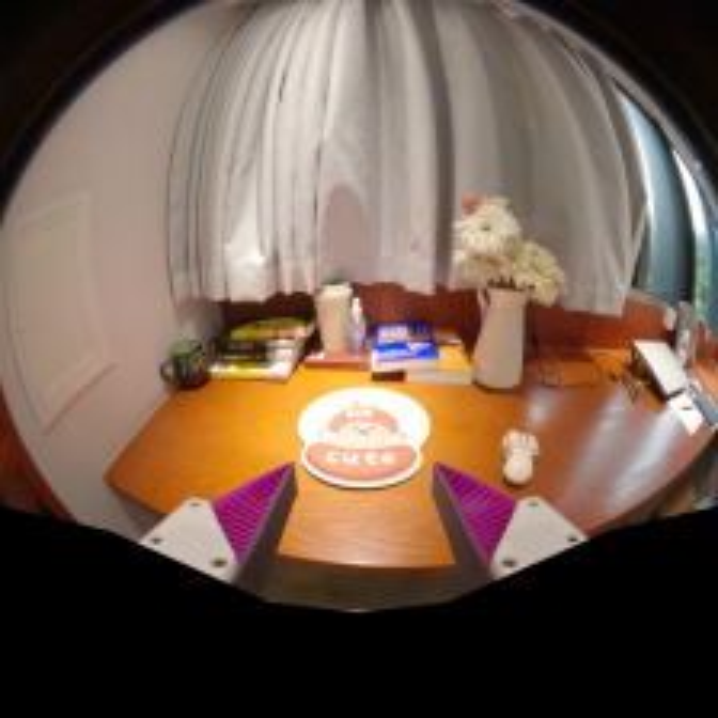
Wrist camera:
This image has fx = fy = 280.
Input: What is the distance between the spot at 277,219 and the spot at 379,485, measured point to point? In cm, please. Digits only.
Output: 50.8
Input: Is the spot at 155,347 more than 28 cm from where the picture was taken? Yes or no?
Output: yes
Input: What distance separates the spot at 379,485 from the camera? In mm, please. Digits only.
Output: 356
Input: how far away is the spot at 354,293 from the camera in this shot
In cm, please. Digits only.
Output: 73.2
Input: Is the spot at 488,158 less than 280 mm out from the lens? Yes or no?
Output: no
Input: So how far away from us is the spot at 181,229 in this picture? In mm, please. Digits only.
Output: 519
